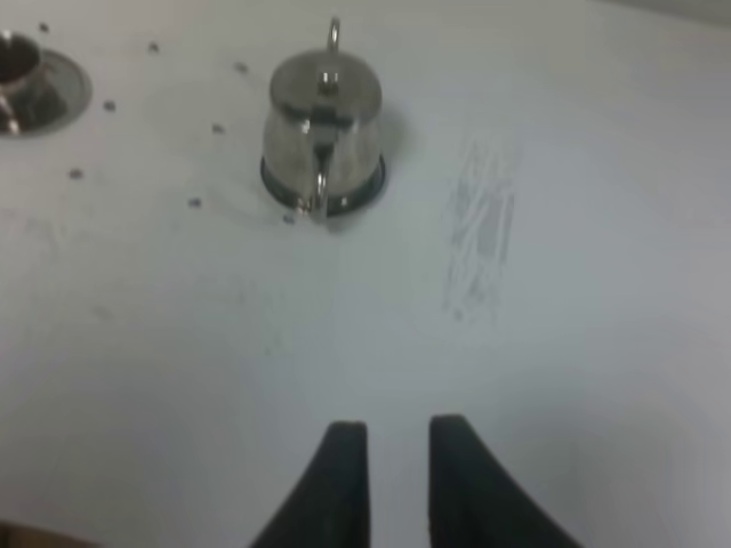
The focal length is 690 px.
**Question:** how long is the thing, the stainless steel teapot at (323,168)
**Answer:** About 11.7 centimeters.

